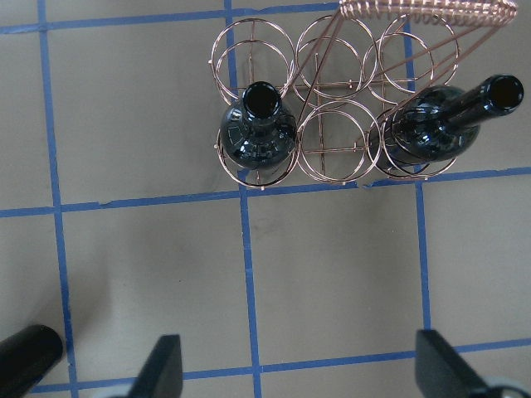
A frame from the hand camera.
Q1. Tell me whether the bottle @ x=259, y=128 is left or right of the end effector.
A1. left

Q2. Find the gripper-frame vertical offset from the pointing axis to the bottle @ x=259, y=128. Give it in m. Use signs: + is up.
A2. 0.099

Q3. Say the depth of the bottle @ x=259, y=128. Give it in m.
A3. 0.283

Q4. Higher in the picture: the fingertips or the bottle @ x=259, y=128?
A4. the bottle @ x=259, y=128

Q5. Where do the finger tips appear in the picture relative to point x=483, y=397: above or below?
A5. above

